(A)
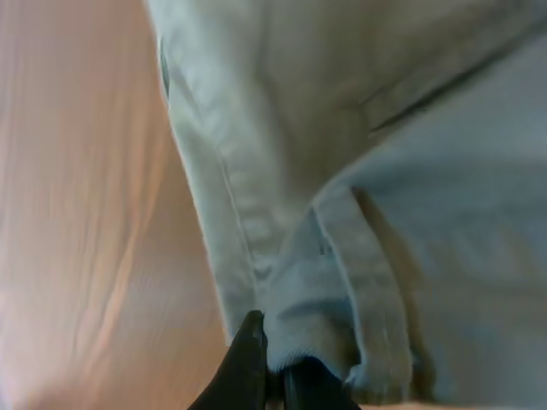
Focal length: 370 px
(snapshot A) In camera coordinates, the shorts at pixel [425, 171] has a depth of 13.0 cm.
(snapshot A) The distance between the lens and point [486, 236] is 12.3 cm.
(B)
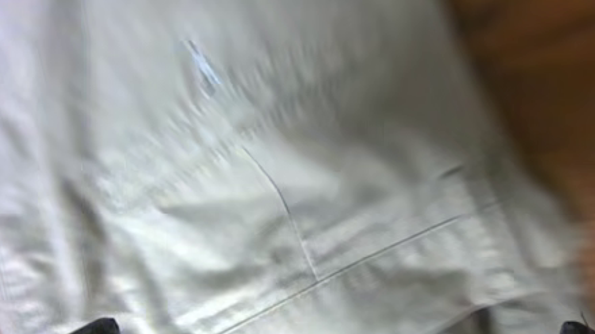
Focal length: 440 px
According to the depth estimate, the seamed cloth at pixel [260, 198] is 20.6 cm from the camera.
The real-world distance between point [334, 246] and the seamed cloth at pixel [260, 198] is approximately 4.3 cm.
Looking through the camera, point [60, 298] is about 24.7 cm away.
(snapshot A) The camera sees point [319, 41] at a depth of 14.4 cm.
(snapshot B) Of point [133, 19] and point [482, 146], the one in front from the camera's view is point [482, 146].
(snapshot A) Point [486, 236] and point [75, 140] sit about 27.7 cm from each other.
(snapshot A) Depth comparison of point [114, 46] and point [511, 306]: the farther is point [114, 46].
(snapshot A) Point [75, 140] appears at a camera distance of 27.9 cm.
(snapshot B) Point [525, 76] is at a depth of 17.8 cm.
